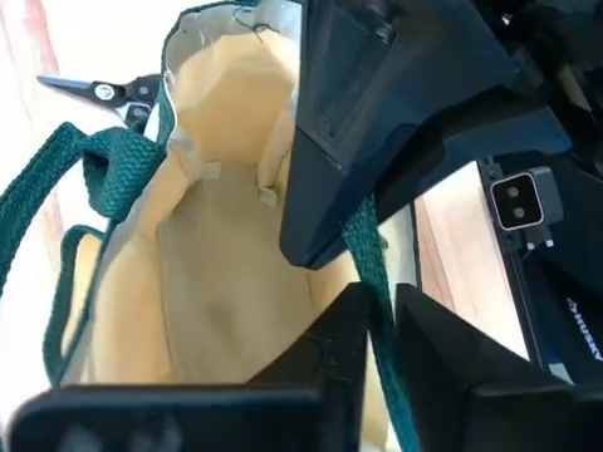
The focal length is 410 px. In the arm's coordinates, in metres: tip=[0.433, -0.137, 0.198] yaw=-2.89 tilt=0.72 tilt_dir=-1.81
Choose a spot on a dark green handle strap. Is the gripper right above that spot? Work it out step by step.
Dark green handle strap: at (368, 245)
Spot straight below the gripper: (257, 326)
Error right in the picture ≈ -0.007 m (as if seen from straight overhead; perspective puts the point's pixel right of the landing spot)
Error up in the picture ≈ 0.013 m
Picture right, in the arm's axes = (cos(yaw), sin(yaw)) = (cos(-2.89), sin(-2.89)) = (-0.969, -0.249)
Picture up, in the arm's axes = (-sin(yaw), cos(yaw)) = (0.249, -0.969)
Move = error right × picture right + error up × picture up = -0.007 × (-0.969, -0.249) + 0.013 × (0.249, -0.969) = (0.010, -0.011) m
Target = tip + move = (0.433, -0.137) + (0.010, -0.011) = (0.443, -0.148) m
Distance to move = √(0.010² + (-0.011)²) = 0.015 m
Lined up (within 0.02 m)? 0.015 < 0.02, so yes
